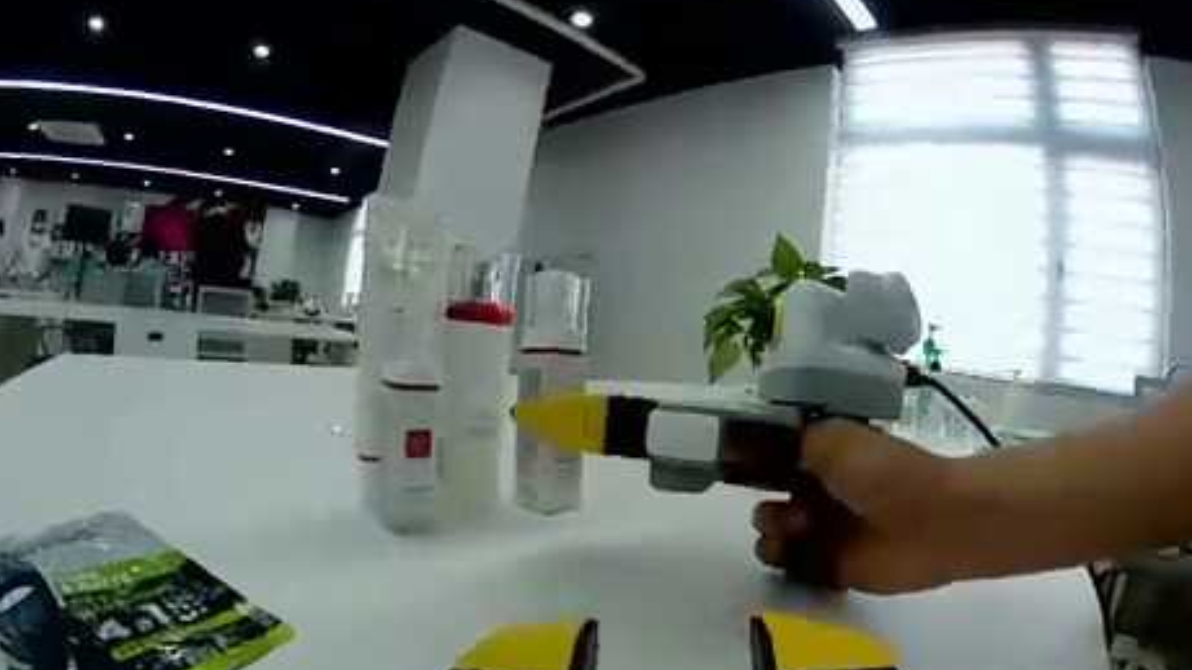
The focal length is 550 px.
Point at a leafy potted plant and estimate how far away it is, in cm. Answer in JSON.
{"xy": [740, 319], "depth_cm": 115.9}
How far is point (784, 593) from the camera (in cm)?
25.6
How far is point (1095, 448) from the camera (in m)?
0.194
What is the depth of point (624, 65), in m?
3.007
